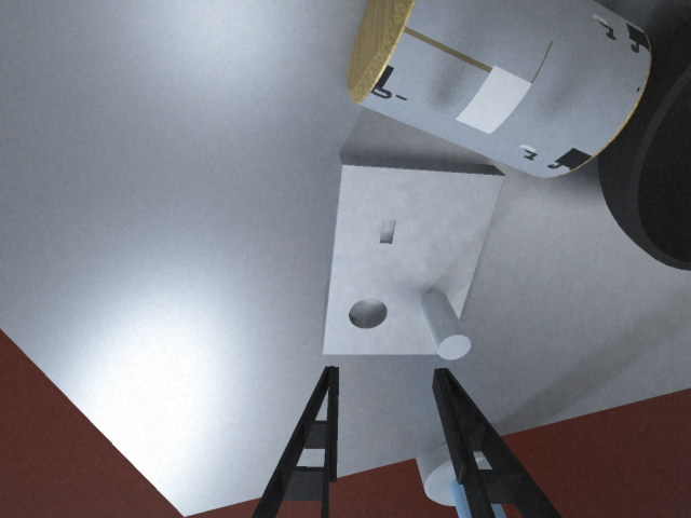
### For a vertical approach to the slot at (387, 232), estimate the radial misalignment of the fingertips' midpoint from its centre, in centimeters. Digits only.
2.2

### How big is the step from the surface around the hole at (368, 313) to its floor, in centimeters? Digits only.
1.0

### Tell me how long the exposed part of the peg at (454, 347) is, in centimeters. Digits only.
4.3

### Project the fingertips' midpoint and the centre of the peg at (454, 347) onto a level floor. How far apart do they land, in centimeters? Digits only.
7.7

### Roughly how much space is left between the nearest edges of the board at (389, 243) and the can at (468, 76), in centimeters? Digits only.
1.3

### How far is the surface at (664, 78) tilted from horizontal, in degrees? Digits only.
86

